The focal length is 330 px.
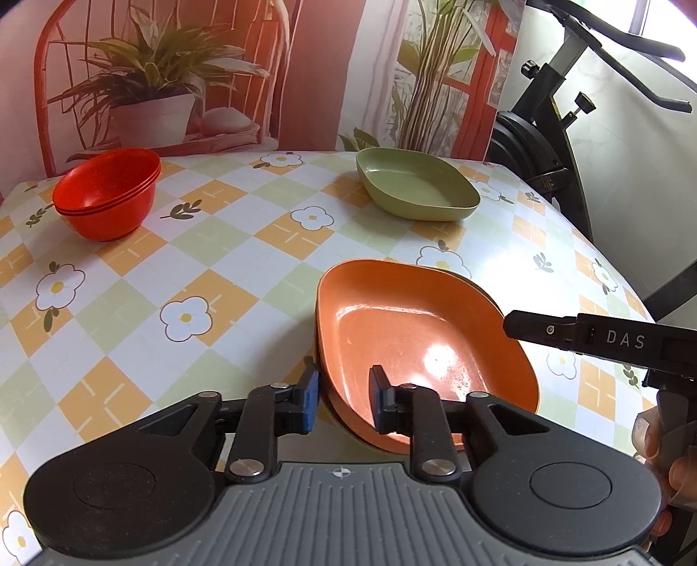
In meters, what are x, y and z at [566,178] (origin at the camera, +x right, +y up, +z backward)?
(0.546, 0.281, -0.619)

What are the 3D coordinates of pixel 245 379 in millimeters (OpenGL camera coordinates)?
(-63, -56, -201)

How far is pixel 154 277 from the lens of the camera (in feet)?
0.792

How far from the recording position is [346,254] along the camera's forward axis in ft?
0.977

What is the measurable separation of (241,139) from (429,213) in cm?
36.9

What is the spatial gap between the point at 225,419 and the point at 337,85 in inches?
22.70

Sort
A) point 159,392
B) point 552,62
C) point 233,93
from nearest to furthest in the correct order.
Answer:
1. point 159,392
2. point 233,93
3. point 552,62

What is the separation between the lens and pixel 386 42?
45.2cm

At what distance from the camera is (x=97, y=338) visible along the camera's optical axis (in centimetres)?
19.3

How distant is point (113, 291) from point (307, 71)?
0.457 metres

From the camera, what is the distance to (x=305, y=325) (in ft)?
0.783

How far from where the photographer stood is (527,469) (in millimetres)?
53

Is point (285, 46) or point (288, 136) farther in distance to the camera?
point (288, 136)

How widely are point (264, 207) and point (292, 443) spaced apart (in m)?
0.238

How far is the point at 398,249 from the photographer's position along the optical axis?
0.316m

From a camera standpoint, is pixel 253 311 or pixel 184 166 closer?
pixel 253 311

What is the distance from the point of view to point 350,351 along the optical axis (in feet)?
0.645

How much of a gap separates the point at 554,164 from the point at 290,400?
0.833 meters

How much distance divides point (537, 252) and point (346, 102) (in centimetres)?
41.8

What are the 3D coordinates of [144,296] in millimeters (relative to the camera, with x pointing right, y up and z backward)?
(-158, -2, -227)

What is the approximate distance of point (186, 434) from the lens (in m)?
0.068

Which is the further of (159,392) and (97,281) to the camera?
(97,281)

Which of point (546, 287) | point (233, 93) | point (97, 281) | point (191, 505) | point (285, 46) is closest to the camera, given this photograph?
point (191, 505)
